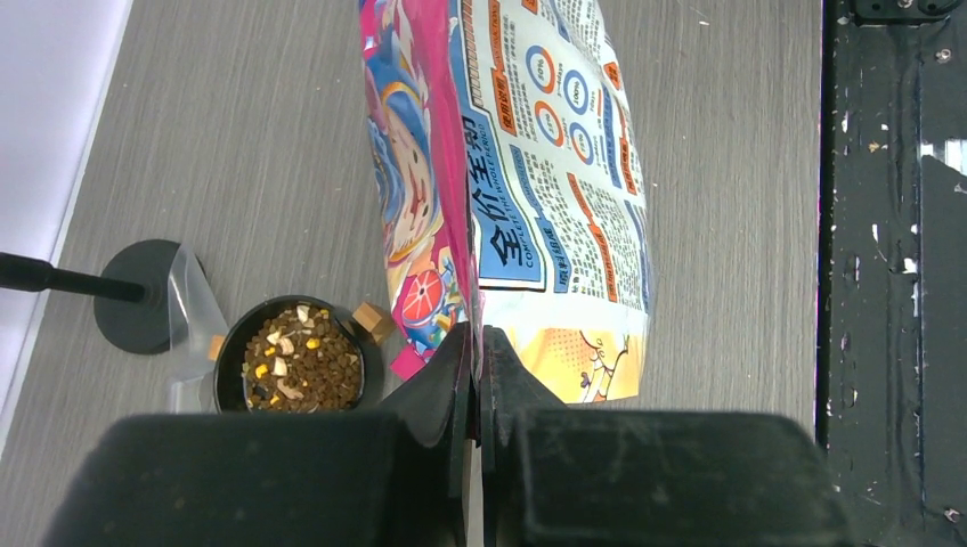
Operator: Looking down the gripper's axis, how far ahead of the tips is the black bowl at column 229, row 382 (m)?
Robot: about 0.109 meters
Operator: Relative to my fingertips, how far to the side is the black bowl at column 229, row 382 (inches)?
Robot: left by 8.0 inches
